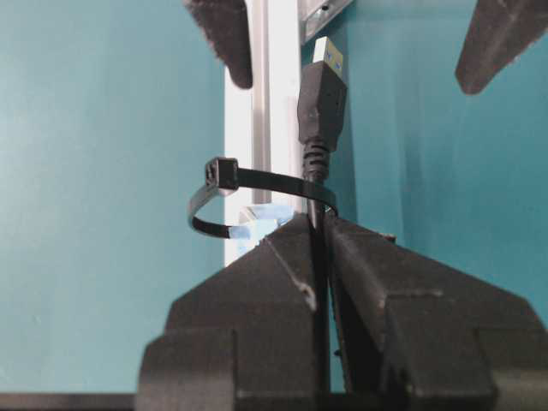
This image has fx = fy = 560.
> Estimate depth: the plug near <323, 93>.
It's roughly 167 mm from the lens.
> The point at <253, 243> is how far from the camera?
Its depth is about 187 mm.
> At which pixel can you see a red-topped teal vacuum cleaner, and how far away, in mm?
I'd need a view that shows the red-topped teal vacuum cleaner, and this one doesn't.
